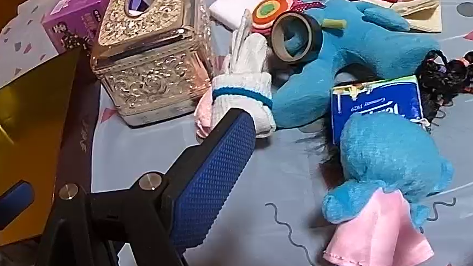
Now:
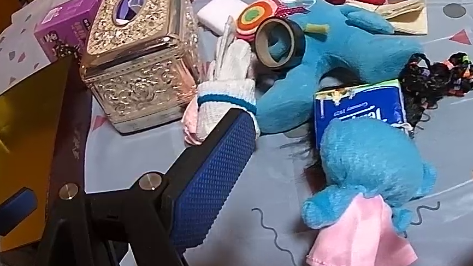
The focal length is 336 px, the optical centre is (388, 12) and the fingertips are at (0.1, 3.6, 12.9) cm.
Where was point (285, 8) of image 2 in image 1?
[301, 3]
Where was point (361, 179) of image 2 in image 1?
[382, 173]
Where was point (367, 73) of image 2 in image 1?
[384, 69]
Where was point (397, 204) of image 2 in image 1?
[415, 199]
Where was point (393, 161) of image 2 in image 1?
[413, 156]
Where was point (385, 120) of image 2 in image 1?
[404, 116]
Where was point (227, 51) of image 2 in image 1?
[243, 45]
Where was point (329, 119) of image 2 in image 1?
[348, 113]
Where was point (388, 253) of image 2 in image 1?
[406, 248]
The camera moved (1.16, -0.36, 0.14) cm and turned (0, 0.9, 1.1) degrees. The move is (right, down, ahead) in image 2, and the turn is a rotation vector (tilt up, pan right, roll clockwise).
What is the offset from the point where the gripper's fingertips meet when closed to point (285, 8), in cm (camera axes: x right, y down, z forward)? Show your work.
Same point in image 1: (301, 3)
Lens distortion: too large to triangulate
Depth ≈ 34.4 cm
Right of the camera ≈ -10.8 cm
Down from the camera ≈ -0.4 cm
From the fingertips = (right, down, depth) - fingertips = (-10.8, -0.4, 34.4) - (0.1, 3.6, 12.9) = (-10.9, -4.0, 21.5) cm
Between the fingers? no
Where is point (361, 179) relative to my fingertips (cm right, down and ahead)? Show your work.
Same point in image 1: (382, 173)
Lens distortion: too large to triangulate
Depth ≈ 19.0 cm
Right of the camera ≈ -1.7 cm
Down from the camera ≈ 10.4 cm
From the fingertips = (right, down, depth) - fingertips = (-1.7, 10.4, 19.0) - (0.1, 3.6, 12.9) = (-1.8, 6.8, 6.1) cm
Between the fingers? no
